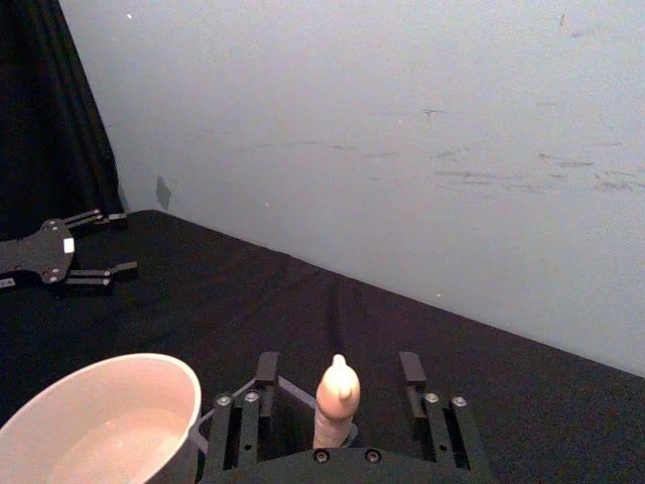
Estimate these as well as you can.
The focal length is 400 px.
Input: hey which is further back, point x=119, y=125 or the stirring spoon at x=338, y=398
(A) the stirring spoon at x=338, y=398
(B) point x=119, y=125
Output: B
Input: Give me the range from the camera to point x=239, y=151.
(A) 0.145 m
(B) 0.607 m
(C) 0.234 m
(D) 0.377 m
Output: B
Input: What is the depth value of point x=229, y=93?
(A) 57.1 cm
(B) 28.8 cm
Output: A
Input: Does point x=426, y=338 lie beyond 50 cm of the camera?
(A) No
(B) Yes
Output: A
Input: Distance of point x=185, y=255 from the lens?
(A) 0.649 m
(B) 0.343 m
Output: A
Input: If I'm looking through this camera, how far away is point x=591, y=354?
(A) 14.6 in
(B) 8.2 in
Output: A
